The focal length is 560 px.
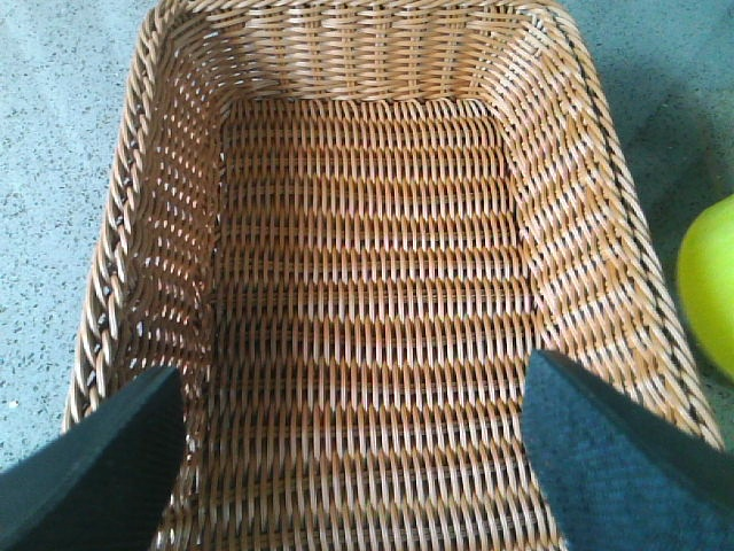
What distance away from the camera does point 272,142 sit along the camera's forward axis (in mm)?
341

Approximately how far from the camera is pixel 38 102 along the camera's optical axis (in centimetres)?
36.4

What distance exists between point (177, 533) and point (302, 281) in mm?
128

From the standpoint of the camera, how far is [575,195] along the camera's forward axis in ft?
0.951

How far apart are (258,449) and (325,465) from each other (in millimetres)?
32

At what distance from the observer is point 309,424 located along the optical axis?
0.271 metres

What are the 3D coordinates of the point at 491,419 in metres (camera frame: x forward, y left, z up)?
(0.273, -0.060, -0.082)

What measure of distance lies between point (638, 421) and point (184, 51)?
310mm

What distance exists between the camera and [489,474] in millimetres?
263

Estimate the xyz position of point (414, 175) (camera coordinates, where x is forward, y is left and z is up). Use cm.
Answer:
(33.5, -2.8, 4.5)

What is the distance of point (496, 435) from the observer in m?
0.271

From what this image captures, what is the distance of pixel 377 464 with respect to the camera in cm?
26.3

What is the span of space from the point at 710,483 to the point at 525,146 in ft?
0.933

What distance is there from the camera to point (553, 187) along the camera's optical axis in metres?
0.305

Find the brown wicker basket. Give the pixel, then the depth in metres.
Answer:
(367, 69), 0.348 metres

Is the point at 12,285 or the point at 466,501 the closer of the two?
the point at 466,501

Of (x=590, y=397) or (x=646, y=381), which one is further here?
(x=646, y=381)
